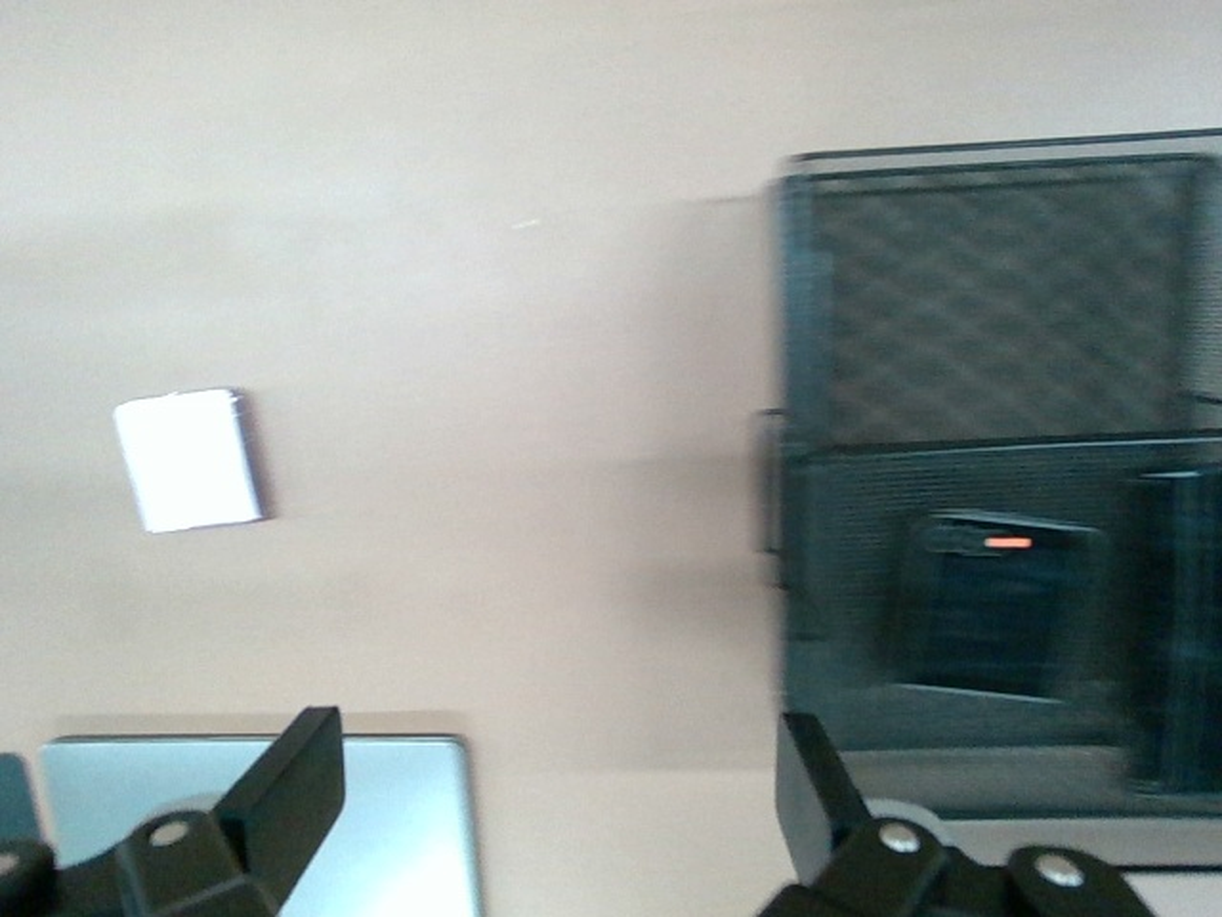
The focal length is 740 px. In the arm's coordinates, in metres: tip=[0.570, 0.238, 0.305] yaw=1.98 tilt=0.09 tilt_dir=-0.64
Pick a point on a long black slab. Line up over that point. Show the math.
Long black slab: pixel (1165, 633)
Where the gripper would land: (630, 478)
Gap right in the image ≈ 0.243 m
Gap up in the image ≈ -0.046 m
Image right, in the arm's axes = (cos(yaw), sin(yaw)) = (cos(1.98), sin(1.98)) = (-0.398, 0.917)
Image up, in the arm's axes = (-sin(yaw), cos(yaw)) = (-0.917, -0.398)
Move = gap right × image right + gap up × image up = 0.243 × (-0.398, 0.917) + (-0.046) × (-0.917, -0.398) = (-0.055, 0.241) m
Goal = tip + move = (0.570, 0.238) + (-0.055, 0.241) = (0.515, 0.479) m
Distance to move = √((-0.055)² + 0.241²) = 0.247 m
Lined up to begin with (within 0.02 m)? 0.247 ≥ 0.02, so no
